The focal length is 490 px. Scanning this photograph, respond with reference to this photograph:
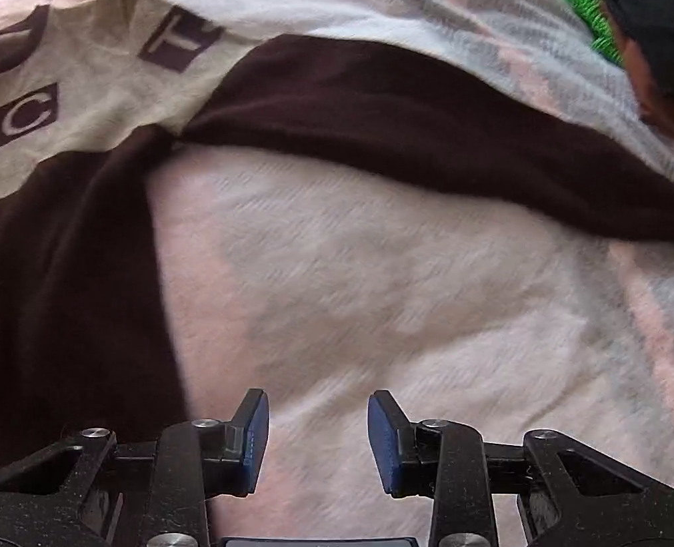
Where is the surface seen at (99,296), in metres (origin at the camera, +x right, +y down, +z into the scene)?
(-0.143, 0.014, 0.276)

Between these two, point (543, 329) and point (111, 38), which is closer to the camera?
point (543, 329)

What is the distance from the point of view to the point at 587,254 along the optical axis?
304 millimetres

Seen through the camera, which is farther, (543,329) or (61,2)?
(61,2)

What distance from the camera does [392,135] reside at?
30.9 cm

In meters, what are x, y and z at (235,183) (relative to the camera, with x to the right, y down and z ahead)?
(-0.063, -0.056, 0.304)

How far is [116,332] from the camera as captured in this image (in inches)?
10.59

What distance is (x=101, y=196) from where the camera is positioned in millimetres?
301

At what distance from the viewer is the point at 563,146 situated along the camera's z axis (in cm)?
32.3

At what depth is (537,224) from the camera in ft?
1.002

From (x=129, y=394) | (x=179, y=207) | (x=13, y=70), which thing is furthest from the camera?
(x=13, y=70)

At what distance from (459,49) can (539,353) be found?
0.245 meters

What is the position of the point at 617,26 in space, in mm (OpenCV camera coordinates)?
(265, -230, 371)

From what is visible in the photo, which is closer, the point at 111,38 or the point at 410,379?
the point at 410,379

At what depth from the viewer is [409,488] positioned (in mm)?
89

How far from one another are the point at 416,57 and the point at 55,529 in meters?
0.356

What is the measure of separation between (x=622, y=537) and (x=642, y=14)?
1.497ft

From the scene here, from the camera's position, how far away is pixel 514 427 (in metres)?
0.255

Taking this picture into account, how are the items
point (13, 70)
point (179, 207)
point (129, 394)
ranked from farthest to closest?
point (13, 70)
point (179, 207)
point (129, 394)

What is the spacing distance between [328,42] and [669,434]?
36.2 cm

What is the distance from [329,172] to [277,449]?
0.549 ft

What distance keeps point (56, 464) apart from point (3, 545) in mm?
28

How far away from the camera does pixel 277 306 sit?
27.8cm
